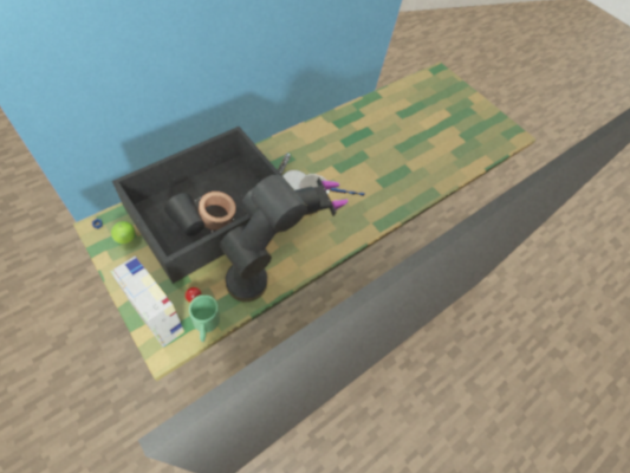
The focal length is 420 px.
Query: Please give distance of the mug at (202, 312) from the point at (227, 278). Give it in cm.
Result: 10.7
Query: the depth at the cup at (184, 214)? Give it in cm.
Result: 114.0
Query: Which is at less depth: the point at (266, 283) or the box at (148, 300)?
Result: box at (148, 300)
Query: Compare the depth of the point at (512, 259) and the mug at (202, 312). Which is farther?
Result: point at (512, 259)
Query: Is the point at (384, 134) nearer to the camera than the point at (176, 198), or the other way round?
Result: point at (176, 198)
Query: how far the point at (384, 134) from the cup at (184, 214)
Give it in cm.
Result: 76.9
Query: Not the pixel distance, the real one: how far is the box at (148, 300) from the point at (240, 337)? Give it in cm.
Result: 108.9
